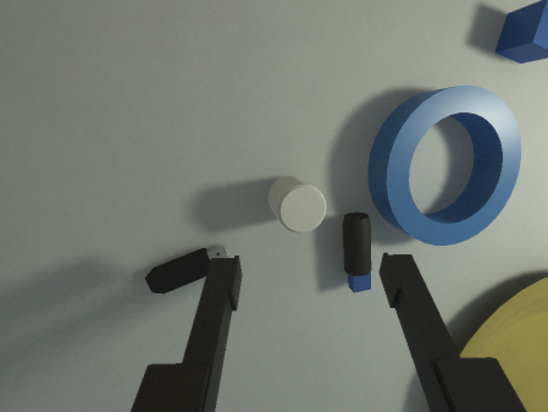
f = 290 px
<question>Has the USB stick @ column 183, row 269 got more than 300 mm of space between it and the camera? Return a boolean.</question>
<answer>False</answer>
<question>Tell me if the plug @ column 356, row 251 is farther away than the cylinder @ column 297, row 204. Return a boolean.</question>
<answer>True</answer>
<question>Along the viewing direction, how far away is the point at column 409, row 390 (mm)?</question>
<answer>The point at column 409, row 390 sits about 267 mm away.</answer>
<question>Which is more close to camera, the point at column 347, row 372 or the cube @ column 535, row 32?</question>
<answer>Looks like the cube @ column 535, row 32.</answer>
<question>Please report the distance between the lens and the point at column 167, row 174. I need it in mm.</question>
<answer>Estimated at 178 mm.</answer>
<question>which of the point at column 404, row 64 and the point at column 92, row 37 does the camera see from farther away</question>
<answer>The point at column 404, row 64.</answer>
